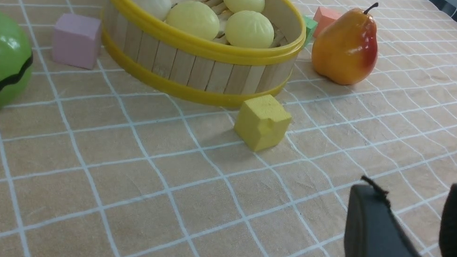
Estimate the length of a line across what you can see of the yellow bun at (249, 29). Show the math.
Physical size ~ 5.3 cm
Edge pixels: (225, 27), (273, 31)
Size in the image = sqrt((273 - 225)**2 + (31 - 27)**2) = 48 px
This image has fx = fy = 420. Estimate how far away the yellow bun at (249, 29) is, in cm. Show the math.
Distance from the camera = focal length * physical size / size in the image = 420 * 5.3 / 48 = 46.4 cm
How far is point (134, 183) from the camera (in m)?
0.312
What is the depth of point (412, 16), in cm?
89.1
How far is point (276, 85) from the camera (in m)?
0.452
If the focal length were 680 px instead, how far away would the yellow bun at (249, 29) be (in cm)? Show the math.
Distance from the camera = focal length * physical size / size in the image = 680 * 5.3 / 48 = 75.1 cm
